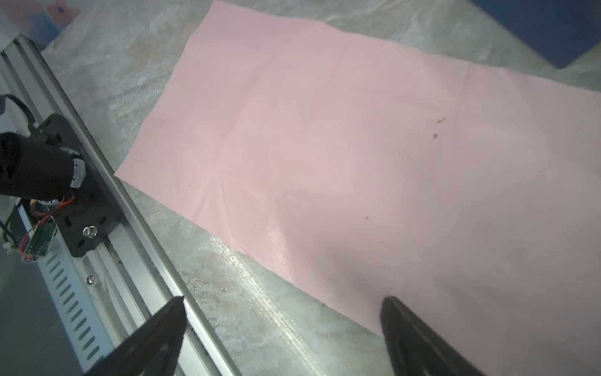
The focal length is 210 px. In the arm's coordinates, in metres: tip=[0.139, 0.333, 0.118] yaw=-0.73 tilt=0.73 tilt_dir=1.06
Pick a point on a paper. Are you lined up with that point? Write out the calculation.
Paper: at (395, 170)
Spot straight below the gripper: (306, 274)
Gap right in the image: about 0.091 m
Gap up in the image: about 0.092 m
Image right, in the arm's axes = (cos(yaw), sin(yaw)) = (cos(-0.73), sin(-0.73)) = (0.745, -0.667)
Image up, in the arm's axes = (-sin(yaw), cos(yaw)) = (0.667, 0.745)
Move = gap right * image right + gap up * image up = 0.091 * (0.745, -0.667) + 0.092 * (0.667, 0.745) = (0.129, 0.008) m
Target = tip + move = (0.139, 0.333) + (0.129, 0.008) = (0.268, 0.341) m
Length of the move = sqrt(0.129^2 + 0.008^2) = 0.129 m
Lined up (within 0.02 m)? 0.129 >= 0.02, so no
